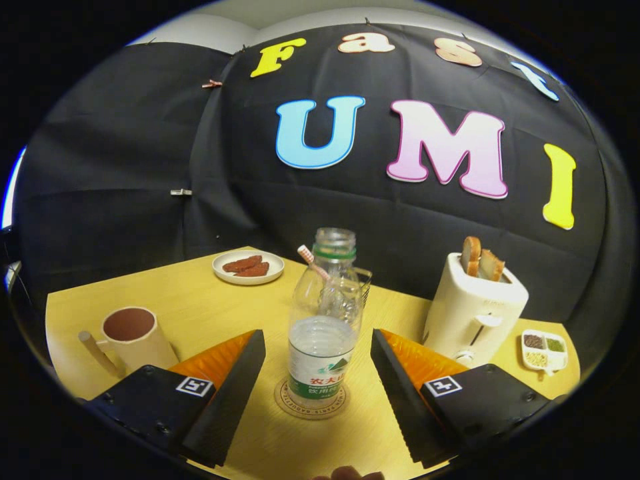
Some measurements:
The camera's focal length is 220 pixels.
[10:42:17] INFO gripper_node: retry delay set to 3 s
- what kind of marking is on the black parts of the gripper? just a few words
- black and white square markers
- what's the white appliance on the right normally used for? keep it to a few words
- toasting bread
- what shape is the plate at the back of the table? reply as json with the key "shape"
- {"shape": "round"}
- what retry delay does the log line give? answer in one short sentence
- the retry delay is 3 s.
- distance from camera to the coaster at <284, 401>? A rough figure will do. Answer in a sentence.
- The distance from the camera to the coaster at <284, 401> is 19 cm.
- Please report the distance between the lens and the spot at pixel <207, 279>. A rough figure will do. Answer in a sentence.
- The distance from the camera to the spot at pixel <207, 279> is 53 cm.
